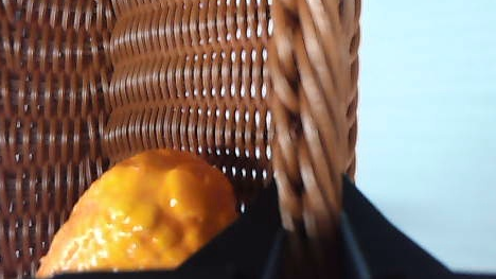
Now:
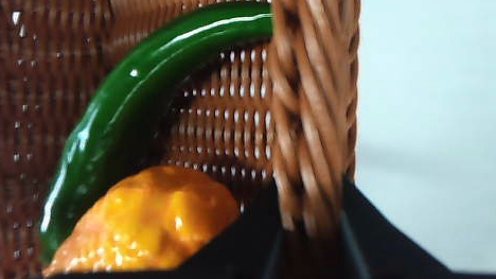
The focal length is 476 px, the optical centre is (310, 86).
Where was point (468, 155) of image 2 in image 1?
hidden
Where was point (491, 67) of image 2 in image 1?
[379, 156]
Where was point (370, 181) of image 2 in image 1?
hidden
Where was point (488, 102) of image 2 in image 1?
[378, 187]
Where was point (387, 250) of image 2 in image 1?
on the gripper
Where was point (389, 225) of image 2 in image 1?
on the gripper
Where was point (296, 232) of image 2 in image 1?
on the gripper
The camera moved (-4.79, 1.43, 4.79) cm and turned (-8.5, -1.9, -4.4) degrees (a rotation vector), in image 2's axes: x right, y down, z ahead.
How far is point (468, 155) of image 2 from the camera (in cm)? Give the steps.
Match in image 1: hidden, so can't triangulate
Depth ≈ 26.6 cm
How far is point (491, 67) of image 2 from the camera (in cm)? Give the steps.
Match in image 1: (379, 156)
Lens distortion: small
Without the rotation = (379, 156) rotated by (8.5, 1.9, 4.4) degrees = (391, 91)
Shift in x = 391 − 491 = -100 px
Pixels from centre = 391 − 310 = 81 px
Depth = (focal length × move right − pixels from centre × move ahead) / shift = (476 × (-4.79) − 81 × 4.79) / (-100) = (-2280.04 − 387.99) / (-100) = -2668.03 / (-100) = 26.7 cm
